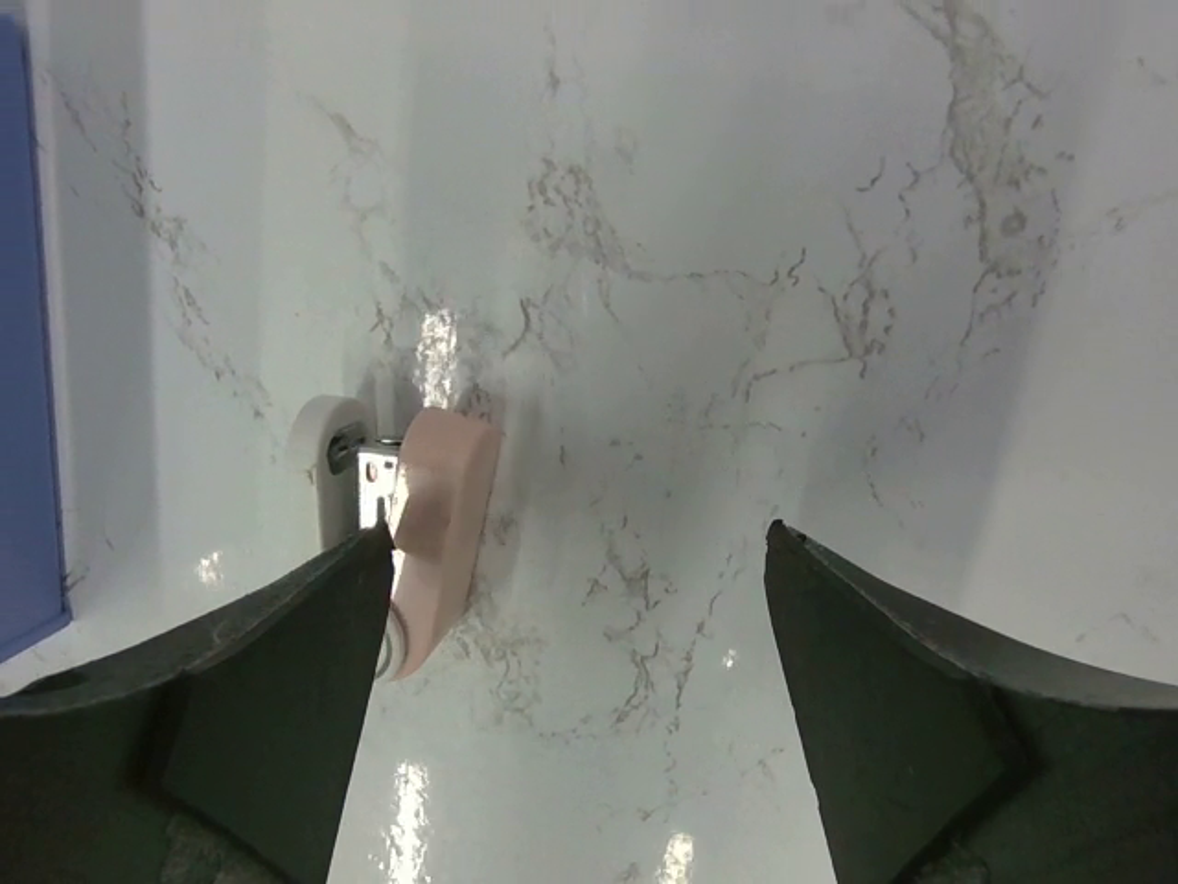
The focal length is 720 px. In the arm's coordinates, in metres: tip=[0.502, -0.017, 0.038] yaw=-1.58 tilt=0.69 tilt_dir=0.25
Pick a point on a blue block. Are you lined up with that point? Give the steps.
Blue block: pixel (34, 612)
Where the gripper would land if it went straight down: (596, 512)
Gap right in the image ≈ -0.164 m
Gap up in the image ≈ -0.039 m
Image right, in the arm's axes = (cos(yaw), sin(yaw)) = (cos(-1.58), sin(-1.58)) = (-0.009, -1.000)
Image up, in the arm's axes = (-sin(yaw), cos(yaw)) = (1.000, -0.009)
Move = gap right · image right + gap up · image up = -0.164 · (-0.009, -1.000) + (-0.039) · (1.000, -0.009) = (-0.038, 0.164) m
Target = tip + move = (0.502, -0.017) + (-0.038, 0.164) = (0.464, 0.147) m
Length of the move = √((-0.038)² + 0.164²) = 0.168 m
Lined up (within 0.02 m)? 0.168 ≥ 0.02, so no
